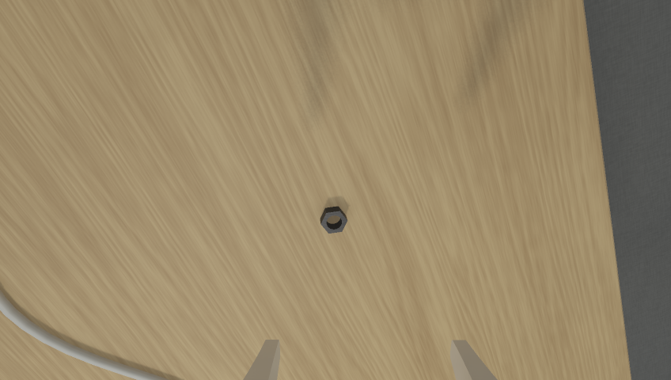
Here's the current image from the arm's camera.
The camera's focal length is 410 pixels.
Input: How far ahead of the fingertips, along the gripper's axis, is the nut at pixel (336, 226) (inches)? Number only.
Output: 3.1
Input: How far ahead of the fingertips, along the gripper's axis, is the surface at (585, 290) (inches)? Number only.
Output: 4.1
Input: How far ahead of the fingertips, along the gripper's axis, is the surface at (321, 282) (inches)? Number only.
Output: 3.3
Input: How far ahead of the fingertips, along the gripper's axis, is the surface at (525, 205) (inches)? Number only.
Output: 3.8
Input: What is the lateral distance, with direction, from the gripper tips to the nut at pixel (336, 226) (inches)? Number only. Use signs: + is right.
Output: -0.5
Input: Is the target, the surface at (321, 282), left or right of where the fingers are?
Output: left
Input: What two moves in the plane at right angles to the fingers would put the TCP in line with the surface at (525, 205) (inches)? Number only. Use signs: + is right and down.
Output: 3.9, -0.8
